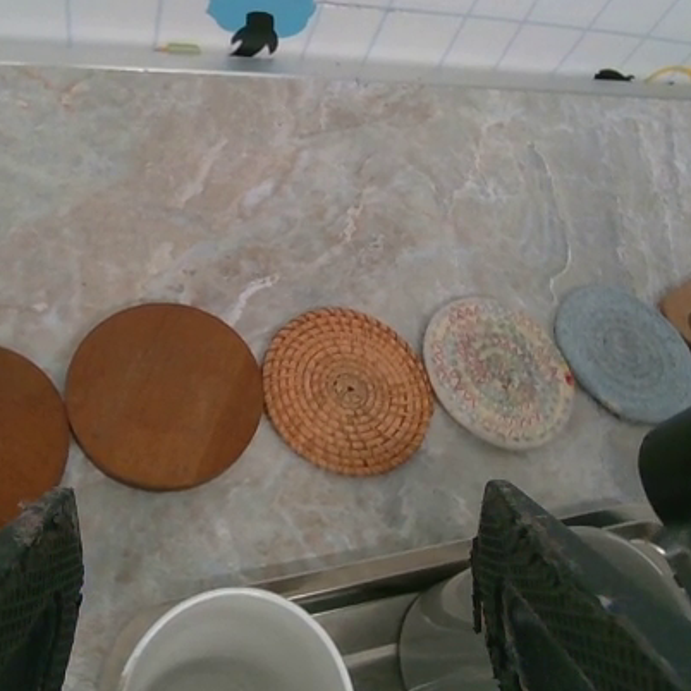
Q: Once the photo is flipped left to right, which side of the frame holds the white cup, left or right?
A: Right
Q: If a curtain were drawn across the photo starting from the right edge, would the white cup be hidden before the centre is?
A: No
